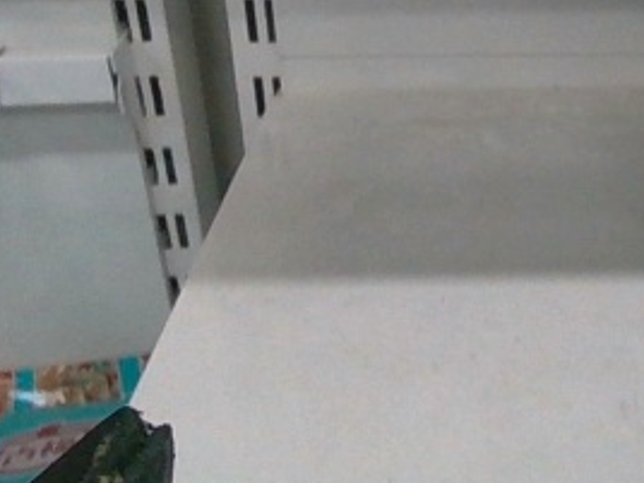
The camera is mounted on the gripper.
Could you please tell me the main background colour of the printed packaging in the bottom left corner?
Teal or turquoise
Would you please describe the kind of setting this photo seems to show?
It shows mostly empty pale shelving, like that in a shop or storeroom.
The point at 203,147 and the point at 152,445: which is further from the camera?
the point at 203,147
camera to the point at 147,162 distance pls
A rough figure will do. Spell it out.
sixty-five centimetres
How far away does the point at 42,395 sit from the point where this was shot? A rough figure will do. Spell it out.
sixty-nine centimetres
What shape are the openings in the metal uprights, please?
They are narrow, upright rectangular slots.
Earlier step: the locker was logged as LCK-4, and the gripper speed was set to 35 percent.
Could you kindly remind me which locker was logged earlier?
The locker logged earlier was LCK-4.
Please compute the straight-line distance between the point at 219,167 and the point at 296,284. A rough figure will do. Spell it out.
twenty-six centimetres
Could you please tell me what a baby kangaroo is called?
A joey
